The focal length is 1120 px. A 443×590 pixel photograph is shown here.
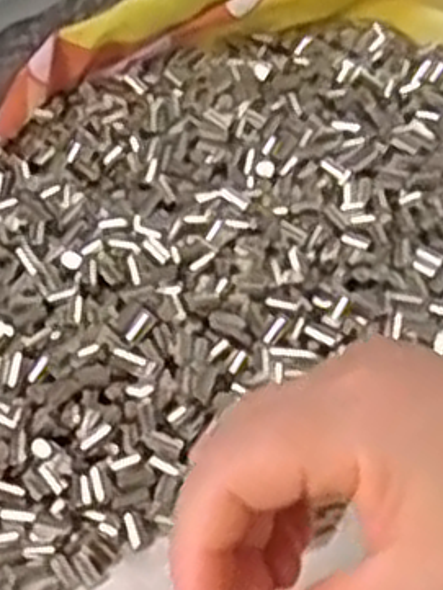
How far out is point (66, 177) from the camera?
1.374ft

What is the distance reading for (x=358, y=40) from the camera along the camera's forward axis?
48.0 cm

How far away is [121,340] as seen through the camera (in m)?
0.361

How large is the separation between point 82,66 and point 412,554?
0.829 ft

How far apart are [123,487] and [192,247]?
85 mm

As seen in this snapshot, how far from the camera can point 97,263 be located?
37.9cm

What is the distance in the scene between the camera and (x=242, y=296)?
37.9cm

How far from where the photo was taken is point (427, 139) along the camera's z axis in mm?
439

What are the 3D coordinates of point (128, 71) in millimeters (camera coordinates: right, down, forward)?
(-38, -92, 452)

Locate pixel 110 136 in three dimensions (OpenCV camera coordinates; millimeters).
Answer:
(-43, -62, 432)

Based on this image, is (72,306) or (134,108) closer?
(72,306)

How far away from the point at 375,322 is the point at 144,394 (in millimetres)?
84

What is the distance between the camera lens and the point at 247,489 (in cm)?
25.9

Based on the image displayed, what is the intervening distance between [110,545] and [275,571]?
0.067m

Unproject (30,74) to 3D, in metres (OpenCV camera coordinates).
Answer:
(-0.074, -0.085, 0.424)

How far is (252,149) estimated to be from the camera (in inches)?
16.60

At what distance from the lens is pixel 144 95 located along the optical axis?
0.443 metres

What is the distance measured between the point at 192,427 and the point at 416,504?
11.4cm
